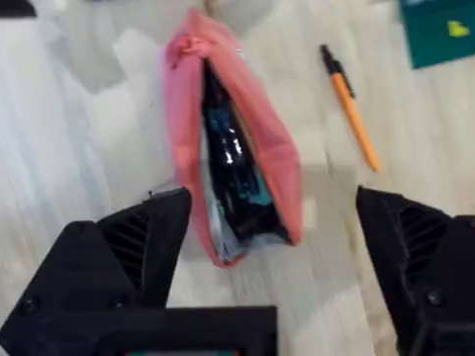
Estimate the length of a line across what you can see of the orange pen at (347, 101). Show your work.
True size ~ 14.5 cm
Edges: (324, 45), (377, 171)
Size in the image = sqrt((377 - 324)**2 + (171 - 45)**2) = 137 px
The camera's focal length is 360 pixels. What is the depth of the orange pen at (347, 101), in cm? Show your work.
Distance from the camera = focal length * true size / size in the image = 360 * 14.5 / 137 = 38.1 cm
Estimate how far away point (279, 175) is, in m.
0.305
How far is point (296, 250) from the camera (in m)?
0.394
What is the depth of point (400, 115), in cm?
39.6
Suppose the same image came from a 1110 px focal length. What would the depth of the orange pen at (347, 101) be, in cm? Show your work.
Distance from the camera = focal length * true size / size in the image = 1110 * 14.5 / 137 = 117.5 cm
